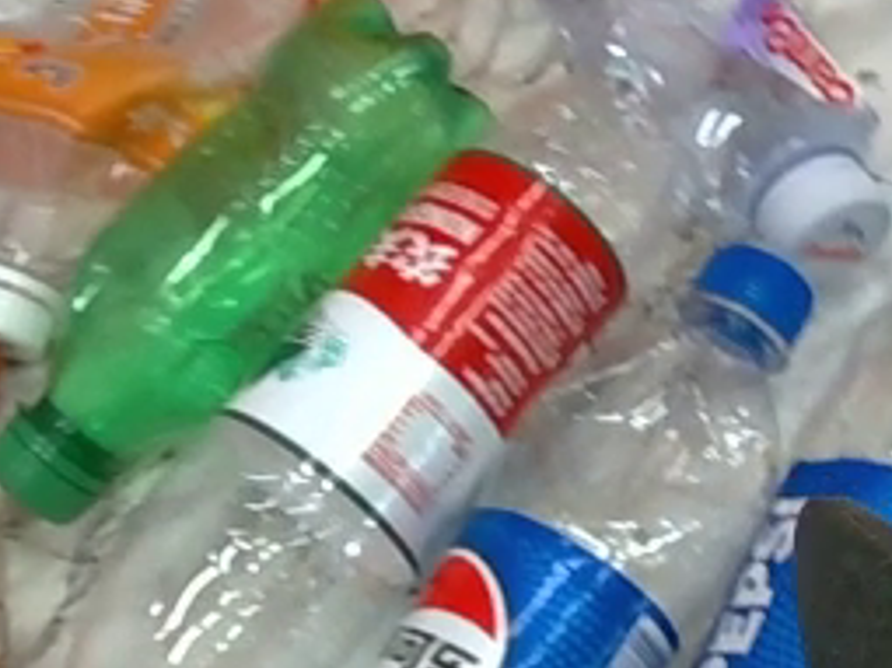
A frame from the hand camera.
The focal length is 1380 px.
After a 180-degree roll of the camera about its lens axis, is the green-capped bottle @ 190,295 pictured to the right or left of the green cap @ 40,459?
Left.
Is the green-capped bottle @ 190,295 the wrong answer to 'which is more to the left in this image, the green-capped bottle @ 190,295 or the green cap @ 40,459?'
Yes.
